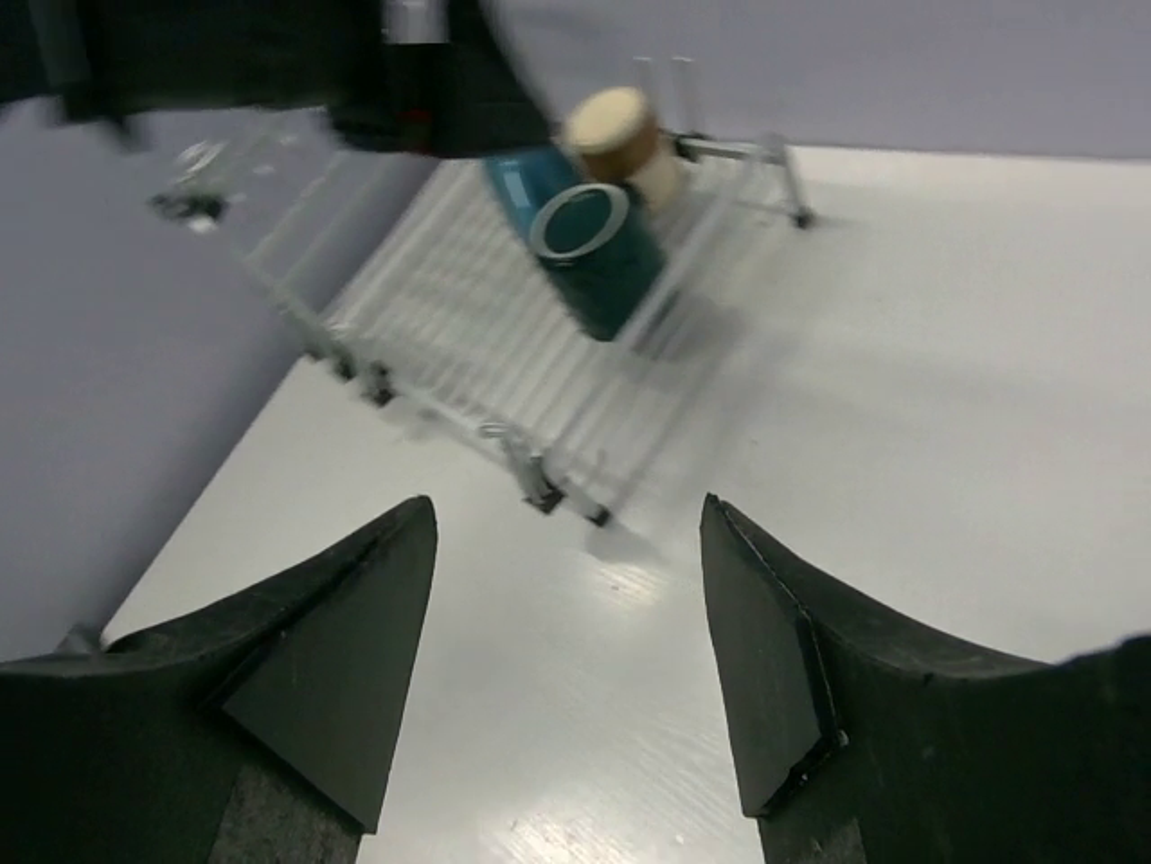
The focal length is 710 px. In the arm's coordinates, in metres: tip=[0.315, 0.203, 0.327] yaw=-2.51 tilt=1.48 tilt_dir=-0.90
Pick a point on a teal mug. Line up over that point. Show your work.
Teal mug: pixel (601, 256)
Going straight down, the gripper lands at: (831, 758)
Offset right in the picture ≈ -0.072 m
Offset up in the picture ≈ 0.294 m
Picture right, in the arm's axes = (cos(yaw), sin(yaw)) = (cos(-2.51), sin(-2.51)) = (-0.807, -0.590)
Picture up, in the arm's axes = (-sin(yaw), cos(yaw)) = (0.590, -0.807)
Move = offset right * picture right + offset up * picture up = -0.072 * (-0.807, -0.590) + 0.294 * (0.590, -0.807) = (0.232, -0.195) m
New position = tip + move = (0.315, 0.203) + (0.232, -0.195) = (0.547, 0.008) m
Length of the move = sqrt(0.232^2 + (-0.195)^2) = 0.303 m
Lined up before moving (within 0.02 m)? 0.303 >= 0.02, so no
